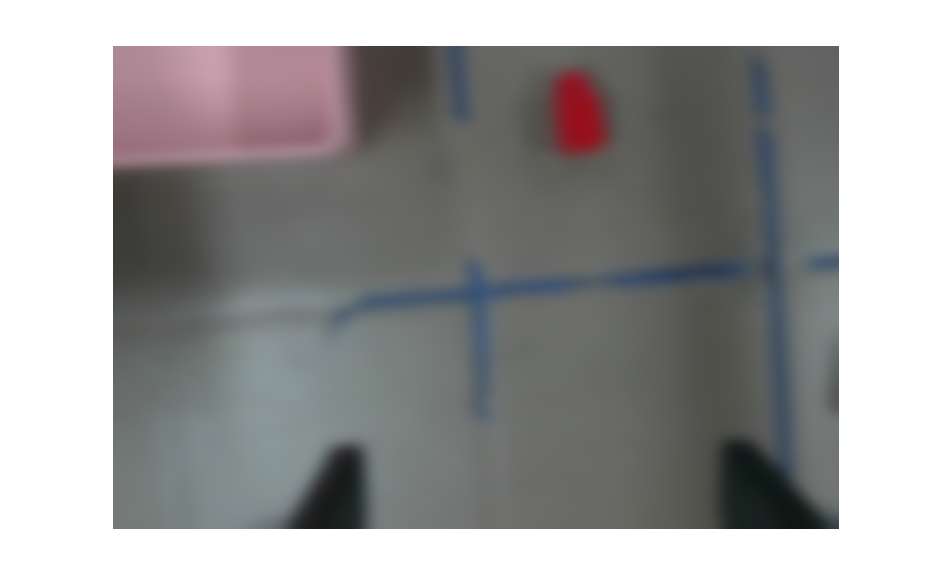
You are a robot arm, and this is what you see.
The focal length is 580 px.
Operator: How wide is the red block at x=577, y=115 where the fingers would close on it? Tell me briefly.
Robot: Best guess: 3.5 cm.
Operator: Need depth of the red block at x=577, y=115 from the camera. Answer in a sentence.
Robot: The depth is 42.6 cm.
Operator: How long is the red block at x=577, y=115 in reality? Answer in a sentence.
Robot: I'd say 6.1 cm.
